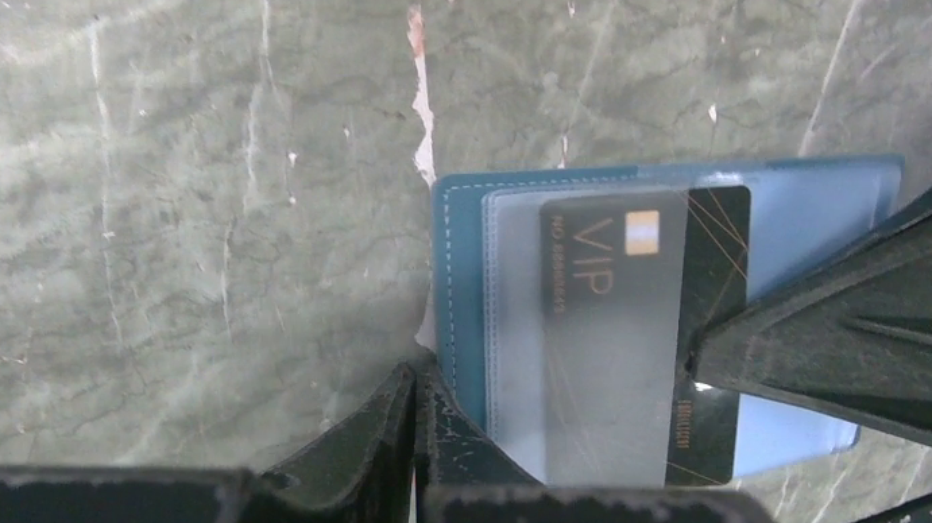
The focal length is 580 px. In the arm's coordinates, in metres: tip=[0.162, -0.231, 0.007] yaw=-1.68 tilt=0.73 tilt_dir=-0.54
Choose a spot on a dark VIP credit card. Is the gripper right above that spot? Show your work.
Dark VIP credit card: pixel (641, 279)
Going straight down, the gripper lands at: (411, 371)
Gap right in the picture ≈ 0.065 m
Gap up in the picture ≈ 0.022 m
Picture right, in the arm's axes = (cos(yaw), sin(yaw)) = (cos(-1.68), sin(-1.68)) = (-0.109, -0.994)
Picture up, in the arm's axes = (-sin(yaw), cos(yaw)) = (0.994, -0.109)
Move = gap right × picture right + gap up × picture up = 0.065 × (-0.109, -0.994) + 0.022 × (0.994, -0.109) = (0.015, -0.067) m
Target = tip + move = (0.162, -0.231) + (0.015, -0.067) = (0.177, -0.298) m
Length of the move = √(0.015² + (-0.067)²) = 0.069 m
Lined up (within 0.02 m)? 0.069 ≥ 0.02, so no
